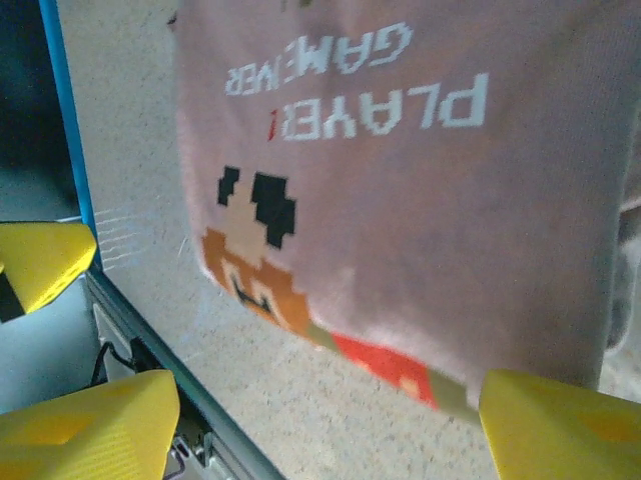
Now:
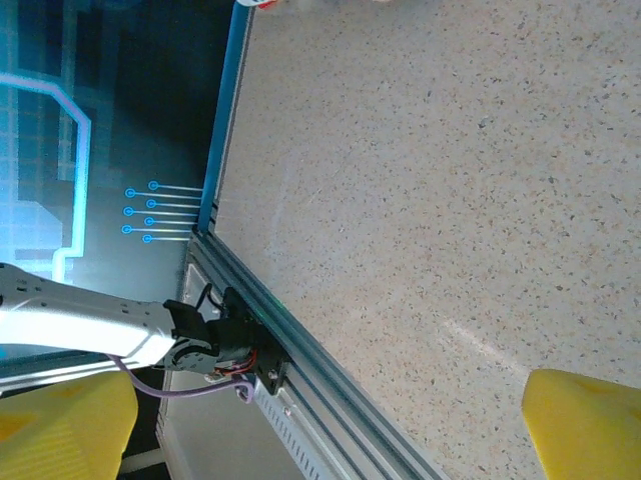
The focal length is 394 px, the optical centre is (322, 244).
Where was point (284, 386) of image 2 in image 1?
[214, 455]
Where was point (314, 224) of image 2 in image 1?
[192, 280]
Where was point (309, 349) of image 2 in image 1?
[227, 424]
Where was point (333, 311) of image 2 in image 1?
[237, 388]
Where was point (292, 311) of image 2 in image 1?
[199, 378]
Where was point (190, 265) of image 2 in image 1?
[94, 305]
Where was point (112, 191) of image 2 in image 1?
out of view
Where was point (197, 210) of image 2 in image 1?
hidden
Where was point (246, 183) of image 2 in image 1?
[115, 218]
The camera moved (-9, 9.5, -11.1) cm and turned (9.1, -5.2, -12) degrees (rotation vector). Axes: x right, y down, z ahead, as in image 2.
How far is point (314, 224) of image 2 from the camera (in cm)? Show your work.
In image 1: (192, 280)
Lens distortion: small
Corrected for the turn = (192, 280) rotated by (-9.1, 5.2, 12) degrees = (217, 318)
Shift in x = 217 − 314 = -97 px
Pixels from centre = 217 − 322 = -105 px
Depth = (focal length × move right − pixels from centre × move ahead) / shift = (394 × (-9) − (-105) × (-11.1)) / (-97) = (-3546 − 1165.5) / (-97) = -4711.5 / (-97) = 48.6 cm
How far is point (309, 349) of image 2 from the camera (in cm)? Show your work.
In image 1: (227, 424)
Lens distortion: small
Corrected for the turn = (227, 424) rotated by (-9.1, 5.2, 12) degrees = (213, 478)
Shift in y = 478 − 349 = 129 px
Pixels from centre = 478 − 244 = 234 px
Depth = (focal length × move down − pixels from centre × move ahead) / shift = (394 × 9.5 − 234 × (-11.1)) / 129 = (3743 − (-2597.4)) / 129 = 6340.4 / 129 = 49.2 cm
